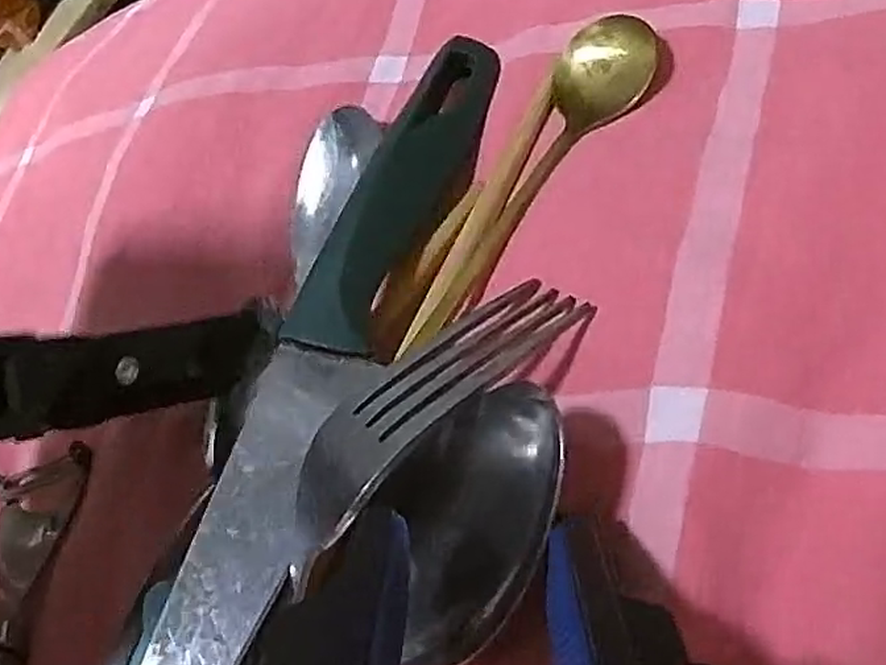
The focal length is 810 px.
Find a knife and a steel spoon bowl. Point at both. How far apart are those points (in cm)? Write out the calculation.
Knife: at (396, 217), depth ≈ 18.5 cm
Steel spoon bowl: at (488, 533), depth ≈ 12.3 cm
Difference in the image plane ≈ 6.1 cm
Depth difference = 18.5 - 12.3 = 6.2 cm
Straight-line distance = sqrt(difference in the image plane^2 + depth difference^2) = sqrt(6.1^2 + 6.2^2) = 8.7 cm
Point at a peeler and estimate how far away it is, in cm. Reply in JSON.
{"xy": [27, 546], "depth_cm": 21.4}
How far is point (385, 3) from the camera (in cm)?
23.8
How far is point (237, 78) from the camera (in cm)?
25.3
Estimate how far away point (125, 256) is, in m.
0.24
